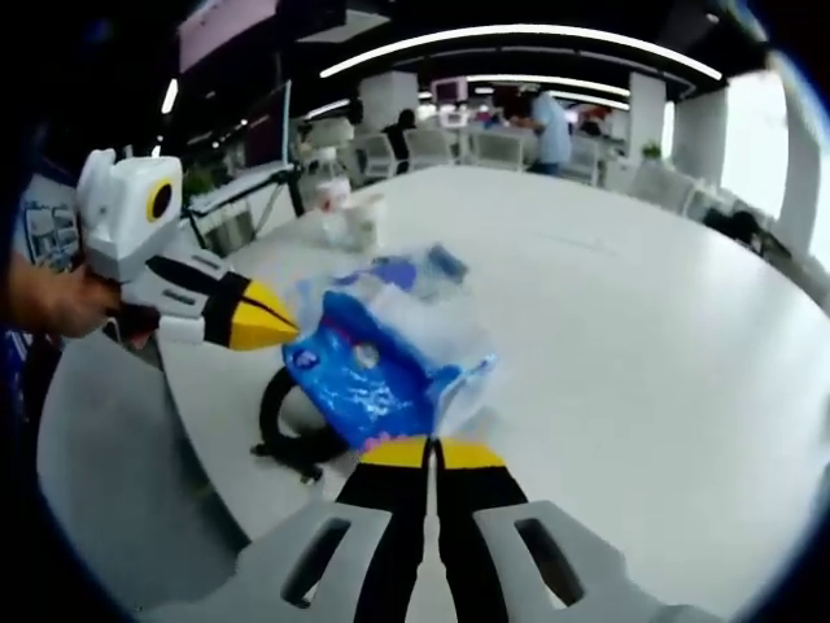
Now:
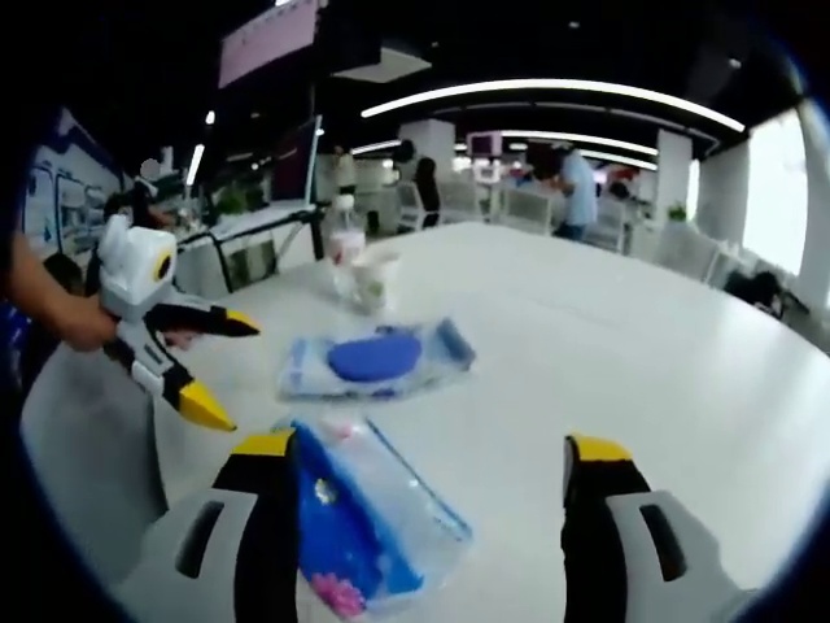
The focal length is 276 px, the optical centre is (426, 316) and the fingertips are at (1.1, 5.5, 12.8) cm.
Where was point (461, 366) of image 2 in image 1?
[455, 280]
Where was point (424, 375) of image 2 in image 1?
[423, 291]
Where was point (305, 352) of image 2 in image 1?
[310, 289]
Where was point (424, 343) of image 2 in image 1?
[419, 266]
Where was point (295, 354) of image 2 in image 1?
[301, 292]
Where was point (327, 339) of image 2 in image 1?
[329, 275]
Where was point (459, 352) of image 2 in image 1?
[452, 269]
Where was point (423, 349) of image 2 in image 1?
[418, 271]
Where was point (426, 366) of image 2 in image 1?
[423, 284]
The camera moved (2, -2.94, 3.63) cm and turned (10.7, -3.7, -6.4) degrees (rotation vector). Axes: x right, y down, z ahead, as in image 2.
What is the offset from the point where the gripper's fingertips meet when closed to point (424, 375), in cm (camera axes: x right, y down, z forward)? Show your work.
Same point in image 1: (423, 291)
Lens distortion: small
Corrected for the turn = (423, 291) rotated by (-10.7, 3.7, 6.4) degrees = (441, 343)
Disparity in y = 343 − 375 = -32 px
Pixels from centre = 343 − 316 = 27 px
Depth = (focal length × move down − pixels from centre × move ahead) / disparity = (276 × (-2.94) − 27 × 3.63) / (-32) = (-811.44 − 98.01) / (-32) = -909.45 / (-32) = 28.4 cm
Right of the camera = (x − centre x) × depth / focal length = (424 − 426) × 28.4 / 276 = -0.2 cm
Down from the camera = (y − centre y) × depth / focal length = (375 − 316) × 28.4 / 276 = 6.1 cm
From the fingertips = (right, down, depth) − fingertips = (-0.2, 6.1, 28.4) − (1.1, 5.5, 12.8) = (-1.3, 0.6, 15.6) cm
Between the fingers? no
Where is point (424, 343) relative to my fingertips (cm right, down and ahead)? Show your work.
Same point in image 1: (419, 266)
Lens distortion: small
Corrected for the turn = (419, 266) rotated by (-10.7, 3.7, 6.4) degrees = (439, 318)
Disparity in y = 318 − 343 = -25 px
Pixels from centre = 318 − 316 = 2 px
Depth = (focal length × move down − pixels from centre × move ahead) / disparity = (276 × (-2.94) − 2 × 3.63) / (-25) = (-811.44 − 7.26) / (-25) = -818.7 / (-25) = 32.7 cm
Right of the camera = (x − centre x) × depth / focal length = (424 − 426) × 32.7 / 276 = -0.2 cm
Down from the camera = (y − centre y) × depth / focal length = (343 − 316) × 32.7 / 276 = 3.2 cm
From the fingertips = (right, down, depth) − fingertips = (-0.2, 3.2, 32.7) − (1.1, 5.5, 12.8) = (-1.3, -2.3, 19.9) cm
Between the fingers? no
